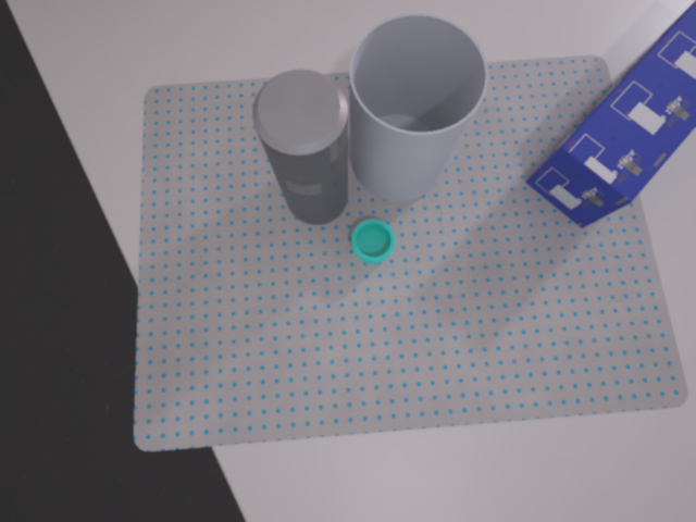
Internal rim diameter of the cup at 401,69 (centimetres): 8.2
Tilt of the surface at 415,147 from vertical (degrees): 0
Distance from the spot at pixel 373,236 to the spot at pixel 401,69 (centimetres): 13.0
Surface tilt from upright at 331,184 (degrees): 0
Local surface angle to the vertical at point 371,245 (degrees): 90
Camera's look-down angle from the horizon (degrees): 78
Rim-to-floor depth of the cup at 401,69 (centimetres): 11.0
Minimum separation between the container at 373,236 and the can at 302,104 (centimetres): 2.0
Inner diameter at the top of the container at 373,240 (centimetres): 2.8
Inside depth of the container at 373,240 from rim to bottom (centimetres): 1.5
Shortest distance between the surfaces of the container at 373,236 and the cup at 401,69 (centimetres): 2.5
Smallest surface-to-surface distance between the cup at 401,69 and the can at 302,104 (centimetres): 1.0
